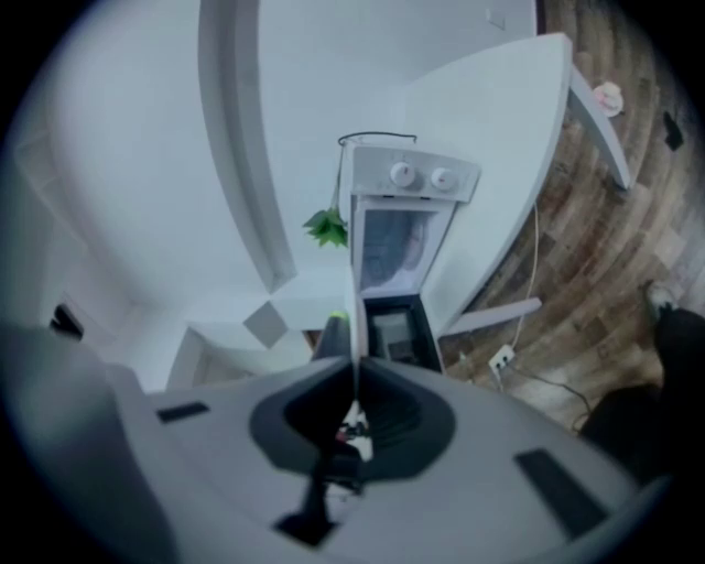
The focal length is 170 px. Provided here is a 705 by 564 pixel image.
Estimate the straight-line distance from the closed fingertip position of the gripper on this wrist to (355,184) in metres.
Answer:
0.247

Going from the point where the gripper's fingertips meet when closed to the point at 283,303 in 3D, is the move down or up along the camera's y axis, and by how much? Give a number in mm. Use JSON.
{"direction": "down", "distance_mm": 96}

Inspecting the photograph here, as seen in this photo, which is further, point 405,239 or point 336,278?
point 336,278

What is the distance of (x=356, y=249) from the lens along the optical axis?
385mm

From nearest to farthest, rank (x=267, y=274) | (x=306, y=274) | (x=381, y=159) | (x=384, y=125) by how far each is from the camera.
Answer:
(x=381, y=159), (x=384, y=125), (x=267, y=274), (x=306, y=274)

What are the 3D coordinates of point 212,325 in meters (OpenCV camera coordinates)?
(-0.884, 0.290, 0.810)

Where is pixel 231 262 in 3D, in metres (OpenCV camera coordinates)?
(-0.620, -0.078, 0.715)

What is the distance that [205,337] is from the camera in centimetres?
92.9

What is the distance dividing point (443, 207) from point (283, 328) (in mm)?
1199

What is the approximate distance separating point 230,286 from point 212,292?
18.3cm

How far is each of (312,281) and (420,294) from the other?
0.668 metres

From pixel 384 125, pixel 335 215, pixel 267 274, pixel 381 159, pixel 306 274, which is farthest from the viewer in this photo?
pixel 306 274

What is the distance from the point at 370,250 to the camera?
0.682 metres

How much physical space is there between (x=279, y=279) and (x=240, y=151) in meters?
0.730

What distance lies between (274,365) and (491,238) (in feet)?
8.555

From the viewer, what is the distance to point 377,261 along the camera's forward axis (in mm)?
645

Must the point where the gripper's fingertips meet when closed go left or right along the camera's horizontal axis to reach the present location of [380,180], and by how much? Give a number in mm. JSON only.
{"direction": "right", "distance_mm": 46}

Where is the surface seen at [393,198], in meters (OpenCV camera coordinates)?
(0.073, -0.155, 0.301)

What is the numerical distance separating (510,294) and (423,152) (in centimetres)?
105.8

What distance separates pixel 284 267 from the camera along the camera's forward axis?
97.8 cm

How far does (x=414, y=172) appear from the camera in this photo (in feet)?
0.771

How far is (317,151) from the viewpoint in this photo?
56.2 centimetres

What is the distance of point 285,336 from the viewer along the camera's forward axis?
1.413 metres

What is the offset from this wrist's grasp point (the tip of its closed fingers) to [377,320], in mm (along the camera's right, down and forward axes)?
(72, 76, 393)

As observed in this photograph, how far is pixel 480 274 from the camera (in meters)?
0.282

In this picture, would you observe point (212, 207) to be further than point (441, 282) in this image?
Yes

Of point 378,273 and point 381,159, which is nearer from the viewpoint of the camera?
point 381,159
